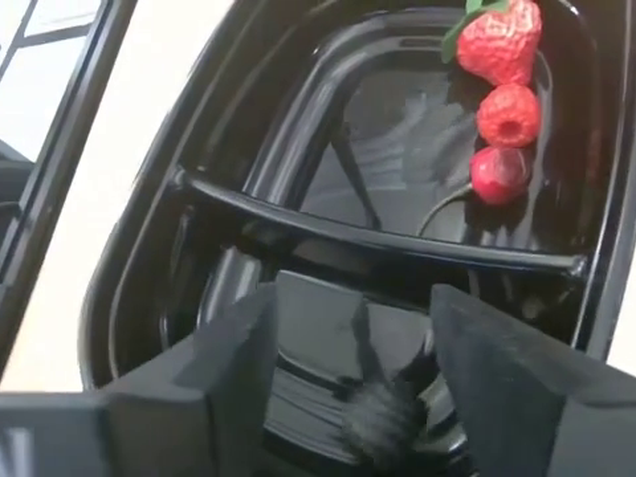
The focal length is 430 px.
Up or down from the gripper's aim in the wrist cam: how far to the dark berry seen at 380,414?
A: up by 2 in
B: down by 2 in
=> B
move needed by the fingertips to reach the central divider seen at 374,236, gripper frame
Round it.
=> Right by 0 in, up by 0 in, forward by 1 in
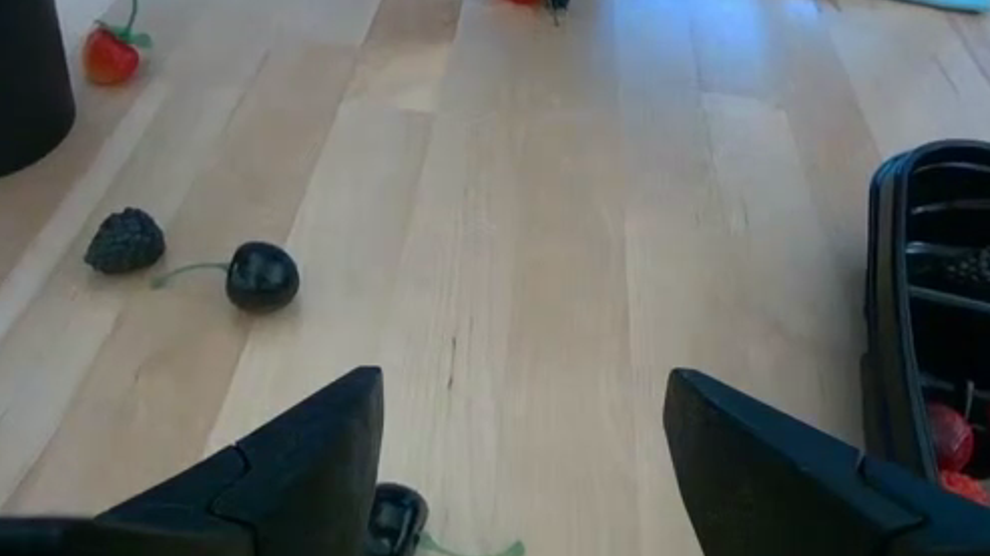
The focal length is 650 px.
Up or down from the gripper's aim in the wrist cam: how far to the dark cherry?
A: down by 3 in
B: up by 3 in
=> A
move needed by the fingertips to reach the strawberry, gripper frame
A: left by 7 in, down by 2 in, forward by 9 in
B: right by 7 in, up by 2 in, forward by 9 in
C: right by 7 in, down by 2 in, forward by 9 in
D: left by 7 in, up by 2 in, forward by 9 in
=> D
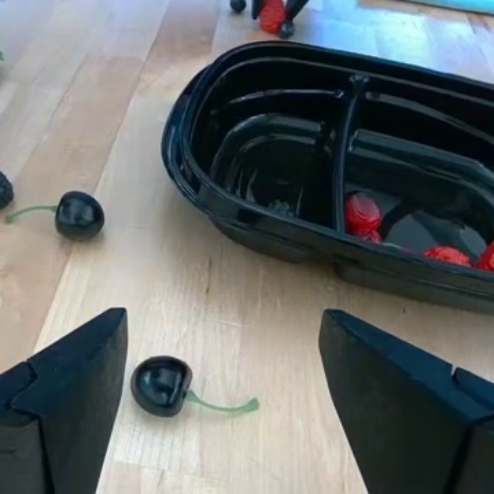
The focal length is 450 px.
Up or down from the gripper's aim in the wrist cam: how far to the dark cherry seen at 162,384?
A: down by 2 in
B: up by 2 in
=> A
